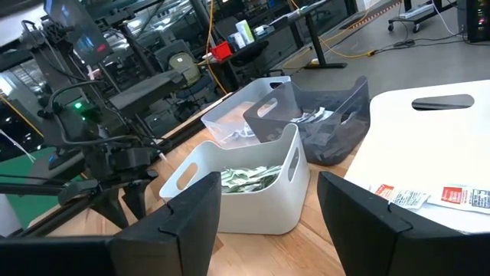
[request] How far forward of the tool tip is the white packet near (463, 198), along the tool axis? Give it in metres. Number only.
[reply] 0.107
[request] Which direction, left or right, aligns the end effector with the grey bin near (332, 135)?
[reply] right
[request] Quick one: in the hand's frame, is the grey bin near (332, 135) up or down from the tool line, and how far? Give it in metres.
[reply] down by 0.065
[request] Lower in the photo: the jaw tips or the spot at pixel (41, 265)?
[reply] the spot at pixel (41, 265)
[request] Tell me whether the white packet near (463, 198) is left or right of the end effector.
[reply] right
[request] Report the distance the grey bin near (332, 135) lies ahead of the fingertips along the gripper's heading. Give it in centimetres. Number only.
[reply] 24.1
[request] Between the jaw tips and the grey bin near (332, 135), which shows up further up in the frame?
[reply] the grey bin near (332, 135)
